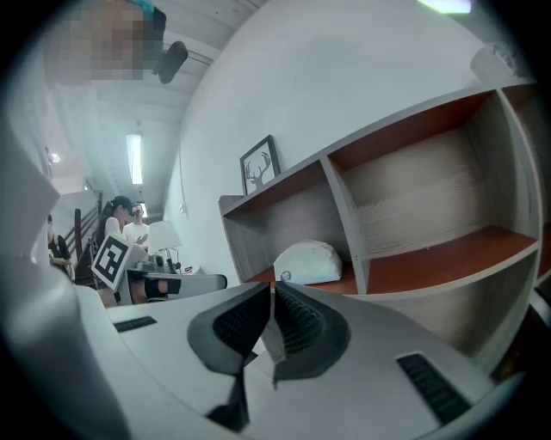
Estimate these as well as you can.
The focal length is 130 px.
In three-dimensional space, how far apart are the point at x=163, y=171 and the point at x=324, y=146?
approximately 110.5 inches
Where along the depth axis is the point at x=182, y=219, counting from the camera?
approximately 51.5 inches
What depth would a depth sensor at the camera report for the point at x=286, y=140?
approximately 13.7 inches
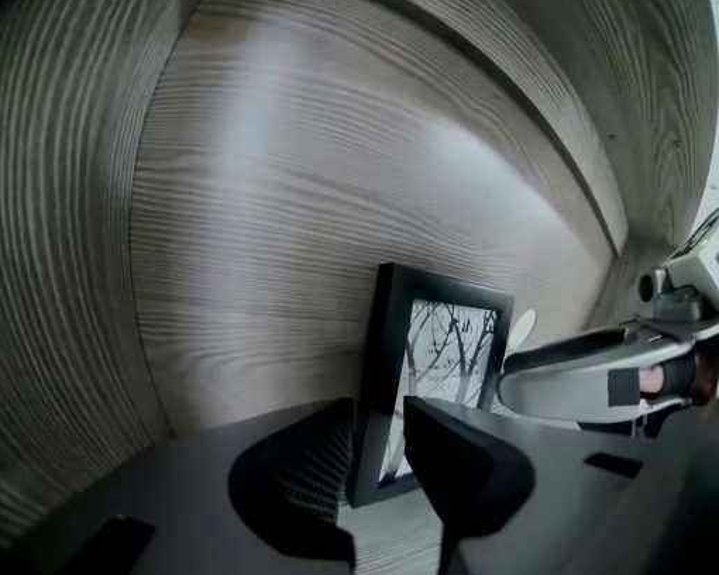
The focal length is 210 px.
In three-dimensional space, how far apart are the point at x=536, y=226 and the point at x=199, y=262?
approximately 8.9 inches
Where along the depth axis is the point at x=199, y=262, counting from the camera?
approximately 3.3 inches
What depth would a depth sensor at the camera report for the point at x=348, y=106?
approximately 3.1 inches
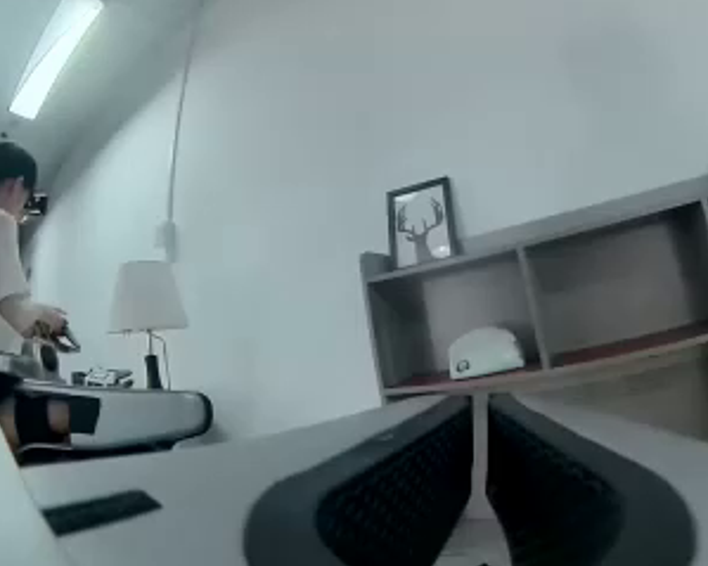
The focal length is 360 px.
In three-dimensional space, how far apart are the point at x=275, y=140 and the point at x=237, y=297?
approximately 19.7 inches
Where along the depth axis is the point at x=403, y=58, counting from the camera?
approximately 33.3 inches
What depth would a depth sensor at the camera report for the point at x=380, y=256?
approximately 30.4 inches
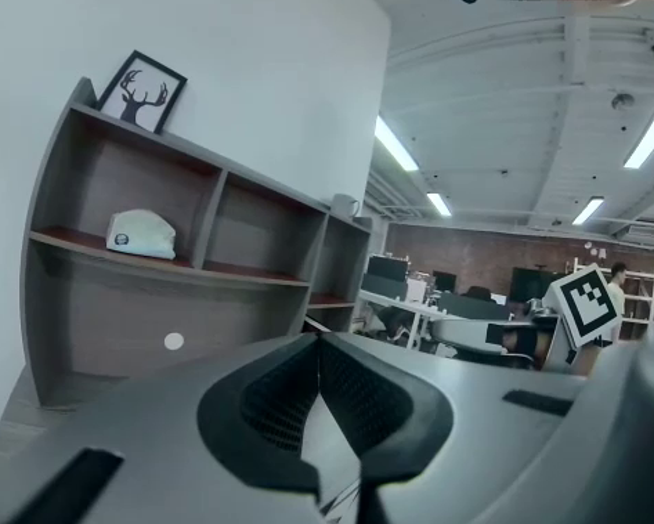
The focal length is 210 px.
In three-dimensional space, how far apart are the point at x=462, y=172 and the point at x=183, y=216?
approximately 139.0 inches
Where along the depth axis is the point at x=224, y=60, counting from the camera?
approximately 14.6 inches
What depth would a depth sensor at the camera report for the point at x=479, y=69?
approximately 42.4 inches
